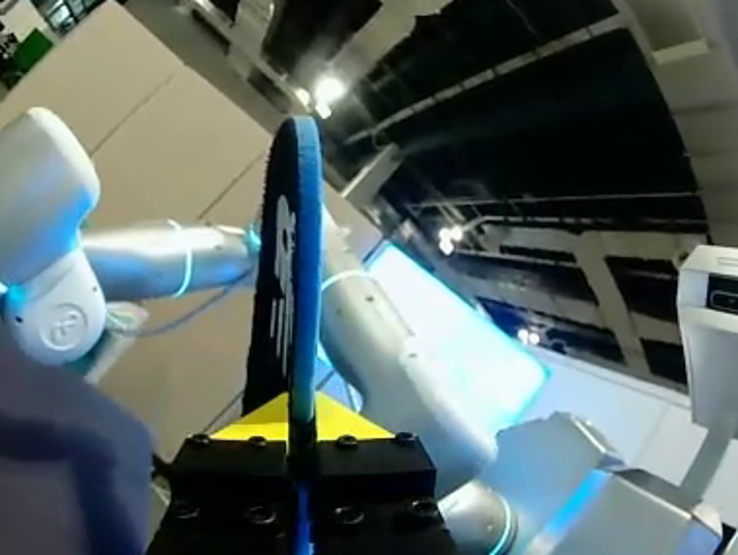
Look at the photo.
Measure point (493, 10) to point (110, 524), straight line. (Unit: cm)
497.9cm

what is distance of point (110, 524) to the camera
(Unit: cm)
51.3cm

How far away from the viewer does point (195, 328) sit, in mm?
2009mm

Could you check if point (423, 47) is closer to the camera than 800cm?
yep

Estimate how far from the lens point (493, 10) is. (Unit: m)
3.709m

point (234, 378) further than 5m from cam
nope

